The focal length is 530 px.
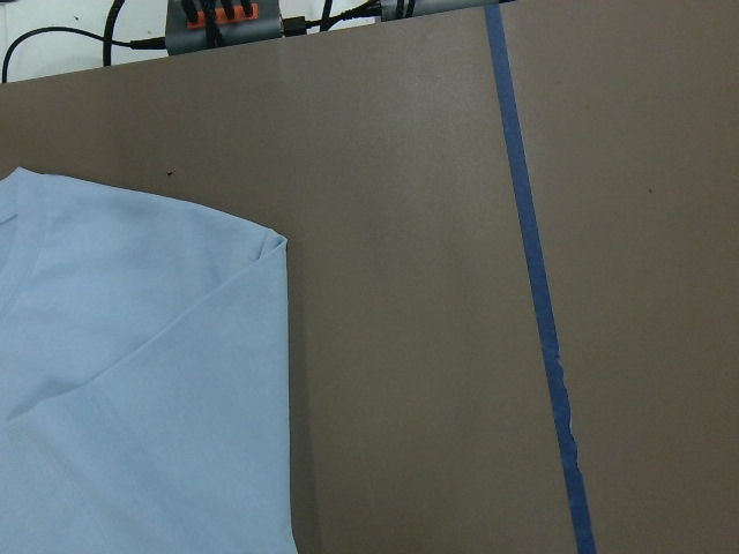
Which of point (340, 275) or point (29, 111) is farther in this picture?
point (29, 111)

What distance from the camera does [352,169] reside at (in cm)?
33.5

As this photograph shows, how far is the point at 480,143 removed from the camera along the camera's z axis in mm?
335

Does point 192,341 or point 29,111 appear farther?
point 29,111

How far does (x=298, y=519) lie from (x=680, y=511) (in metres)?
0.216

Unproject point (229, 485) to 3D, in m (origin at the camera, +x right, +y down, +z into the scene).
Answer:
(-0.082, 0.121, 0.307)

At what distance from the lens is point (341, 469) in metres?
0.309

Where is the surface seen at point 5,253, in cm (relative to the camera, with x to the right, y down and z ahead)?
(-22.9, -1.4, 33.3)

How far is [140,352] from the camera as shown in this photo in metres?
0.321

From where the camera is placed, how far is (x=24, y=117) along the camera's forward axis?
1.136 ft

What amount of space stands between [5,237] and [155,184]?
9.9 centimetres

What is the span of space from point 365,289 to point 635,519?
0.660ft

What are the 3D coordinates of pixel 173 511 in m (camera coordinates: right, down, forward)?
(-0.113, 0.135, 0.305)

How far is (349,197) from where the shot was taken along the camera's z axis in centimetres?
33.3

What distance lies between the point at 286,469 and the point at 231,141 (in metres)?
0.204

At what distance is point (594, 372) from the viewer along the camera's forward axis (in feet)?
1.024

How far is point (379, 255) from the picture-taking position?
327 millimetres

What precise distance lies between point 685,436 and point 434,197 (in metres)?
0.200

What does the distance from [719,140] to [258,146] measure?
0.946ft

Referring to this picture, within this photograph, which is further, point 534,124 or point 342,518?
point 534,124

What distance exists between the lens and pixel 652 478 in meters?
0.302
